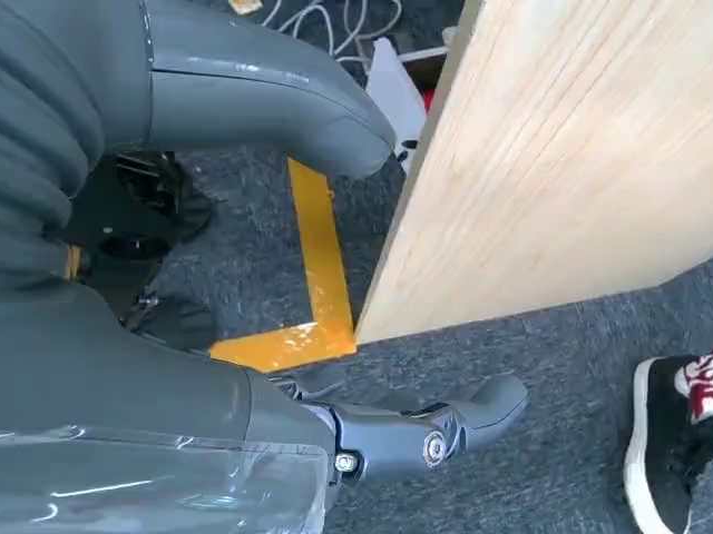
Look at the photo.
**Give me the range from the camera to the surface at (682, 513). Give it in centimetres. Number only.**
69.0

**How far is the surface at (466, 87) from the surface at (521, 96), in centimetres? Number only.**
4.0

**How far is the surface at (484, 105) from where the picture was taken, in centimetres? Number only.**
27.1

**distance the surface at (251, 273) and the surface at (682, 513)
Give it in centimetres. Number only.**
78.5

